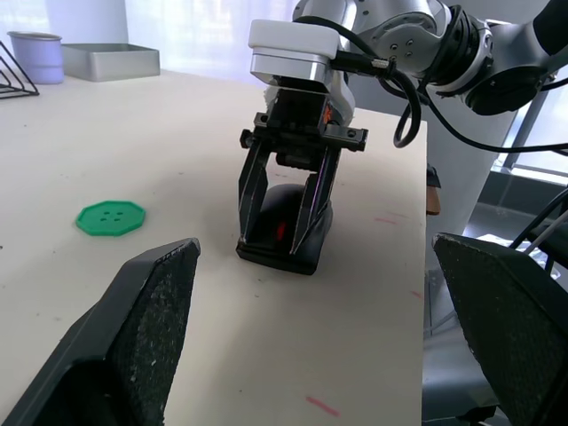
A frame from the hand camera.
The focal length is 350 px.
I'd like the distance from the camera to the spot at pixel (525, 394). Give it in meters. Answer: 0.065 m or so.
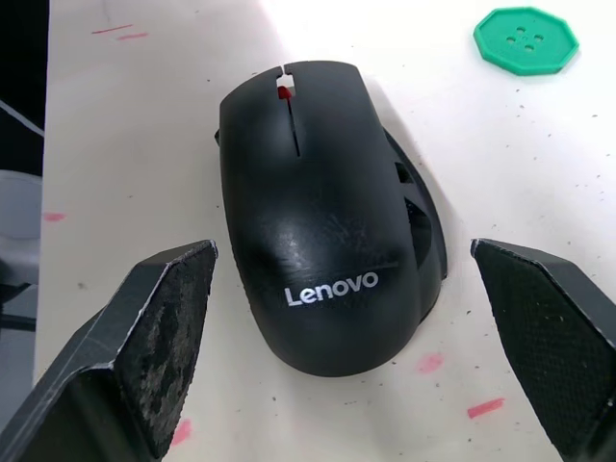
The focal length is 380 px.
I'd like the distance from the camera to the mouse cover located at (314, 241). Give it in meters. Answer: 0.109 m or so.
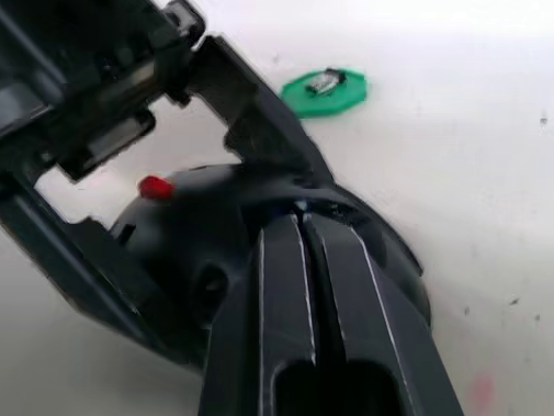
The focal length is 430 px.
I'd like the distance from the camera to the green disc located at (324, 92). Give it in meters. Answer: 0.228 m or so.
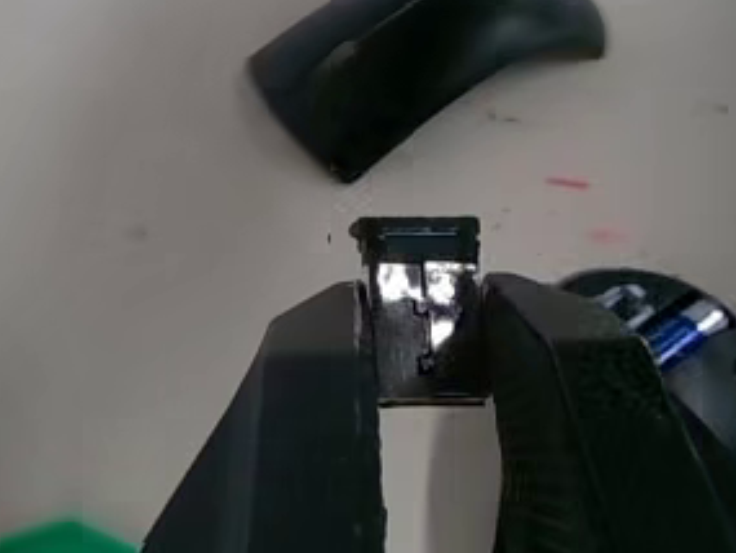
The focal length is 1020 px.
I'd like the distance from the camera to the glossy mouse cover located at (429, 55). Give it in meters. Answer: 0.279 m or so.
